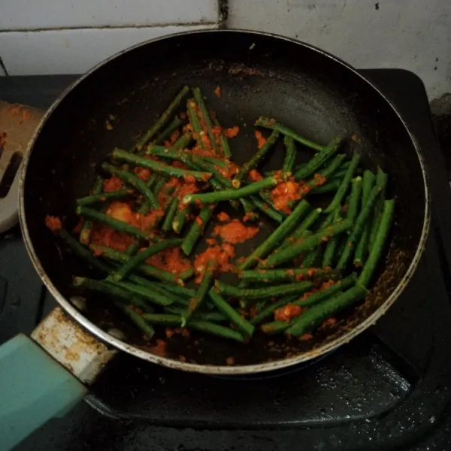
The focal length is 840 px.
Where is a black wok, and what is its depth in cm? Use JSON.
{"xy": [242, 99], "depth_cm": 57.5}
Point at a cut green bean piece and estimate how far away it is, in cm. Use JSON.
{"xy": [194, 325], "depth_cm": 48.2}
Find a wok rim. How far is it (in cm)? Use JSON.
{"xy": [220, 368], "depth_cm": 42.8}
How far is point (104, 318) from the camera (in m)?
0.48
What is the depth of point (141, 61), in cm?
54.5
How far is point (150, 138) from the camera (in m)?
0.55
